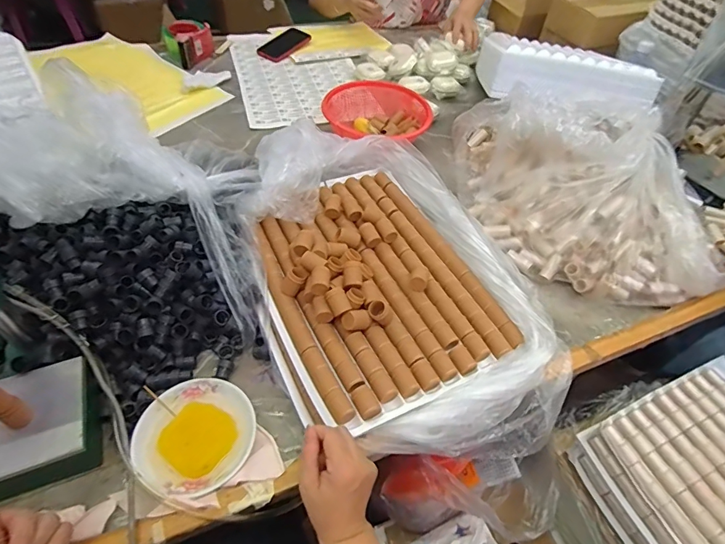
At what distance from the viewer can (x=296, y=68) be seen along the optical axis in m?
1.18

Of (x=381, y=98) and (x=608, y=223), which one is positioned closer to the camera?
(x=608, y=223)

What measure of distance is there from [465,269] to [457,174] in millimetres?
265

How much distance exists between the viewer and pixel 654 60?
41.37 inches

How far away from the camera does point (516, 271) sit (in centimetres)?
68.6

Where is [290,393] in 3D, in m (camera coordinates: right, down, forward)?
(-0.092, 0.155, 0.545)

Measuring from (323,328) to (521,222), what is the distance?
40.5cm

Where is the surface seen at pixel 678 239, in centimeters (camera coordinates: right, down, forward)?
(48.4, -5.0, 65.4)

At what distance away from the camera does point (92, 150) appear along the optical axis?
571 millimetres

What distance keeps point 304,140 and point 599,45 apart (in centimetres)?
99.4

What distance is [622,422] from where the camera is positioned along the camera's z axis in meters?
0.66

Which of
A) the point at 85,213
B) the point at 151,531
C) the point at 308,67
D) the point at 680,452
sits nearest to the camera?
the point at 151,531

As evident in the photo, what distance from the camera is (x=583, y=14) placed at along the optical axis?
117.0 cm

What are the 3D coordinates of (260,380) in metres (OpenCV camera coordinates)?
(-0.137, 0.145, 0.573)

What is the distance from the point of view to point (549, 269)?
71.5cm

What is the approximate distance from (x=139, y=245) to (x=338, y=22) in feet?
3.90

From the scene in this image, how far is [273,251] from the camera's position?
661 millimetres

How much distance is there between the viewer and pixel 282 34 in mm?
1280

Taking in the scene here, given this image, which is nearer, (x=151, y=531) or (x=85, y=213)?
(x=151, y=531)

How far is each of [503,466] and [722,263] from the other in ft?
1.76

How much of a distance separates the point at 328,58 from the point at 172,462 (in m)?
1.13

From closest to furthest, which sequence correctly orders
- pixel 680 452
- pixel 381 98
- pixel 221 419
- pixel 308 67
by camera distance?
1. pixel 221 419
2. pixel 680 452
3. pixel 381 98
4. pixel 308 67

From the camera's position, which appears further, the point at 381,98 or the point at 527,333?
the point at 381,98
